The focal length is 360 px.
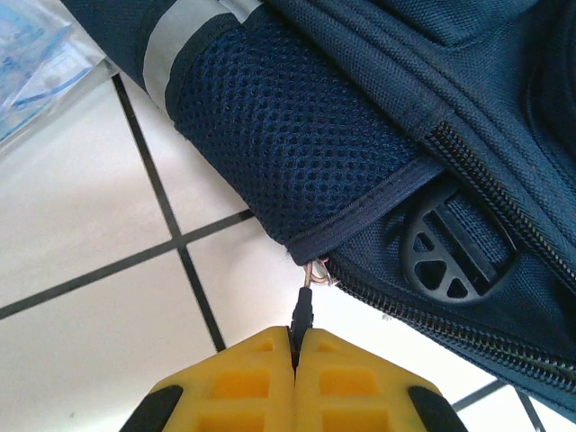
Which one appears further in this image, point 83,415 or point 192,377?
point 83,415

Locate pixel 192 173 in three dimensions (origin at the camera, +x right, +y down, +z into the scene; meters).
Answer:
(-0.037, -0.018, 0.140)

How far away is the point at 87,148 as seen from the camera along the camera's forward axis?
13.8 centimetres

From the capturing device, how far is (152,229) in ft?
0.44

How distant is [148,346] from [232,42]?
105mm

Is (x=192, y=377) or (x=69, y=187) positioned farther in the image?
(x=69, y=187)

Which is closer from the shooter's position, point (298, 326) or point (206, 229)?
point (298, 326)

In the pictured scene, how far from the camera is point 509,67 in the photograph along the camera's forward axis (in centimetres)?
9.2

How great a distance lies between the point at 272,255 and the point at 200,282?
0.03m

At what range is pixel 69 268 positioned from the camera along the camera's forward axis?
5.11 inches

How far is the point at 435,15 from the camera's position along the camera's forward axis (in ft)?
0.27

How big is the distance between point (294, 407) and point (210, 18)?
9.4cm

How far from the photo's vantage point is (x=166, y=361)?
0.13 m

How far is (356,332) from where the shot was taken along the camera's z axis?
0.447ft

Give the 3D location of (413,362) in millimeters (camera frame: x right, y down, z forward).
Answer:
(49, 55, 136)

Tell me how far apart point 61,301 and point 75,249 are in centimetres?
1.9

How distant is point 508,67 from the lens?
9.2 cm
